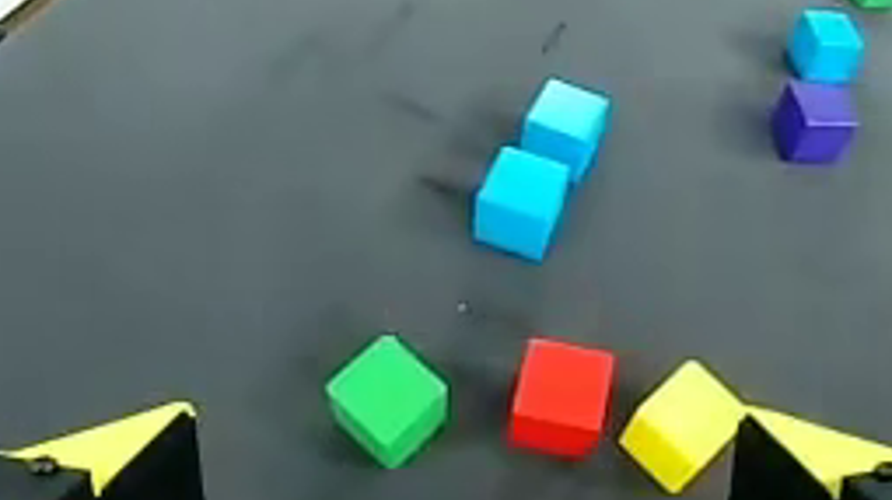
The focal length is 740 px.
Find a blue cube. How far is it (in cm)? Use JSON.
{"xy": [519, 201], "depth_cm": 29.0}
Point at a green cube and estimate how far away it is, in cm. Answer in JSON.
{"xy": [386, 396], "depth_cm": 23.3}
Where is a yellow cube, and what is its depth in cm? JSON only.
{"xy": [683, 428], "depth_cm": 22.4}
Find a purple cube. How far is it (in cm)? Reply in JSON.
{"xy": [816, 117], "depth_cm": 32.5}
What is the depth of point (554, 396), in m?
0.234
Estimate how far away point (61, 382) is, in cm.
25.5
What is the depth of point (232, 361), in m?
0.269
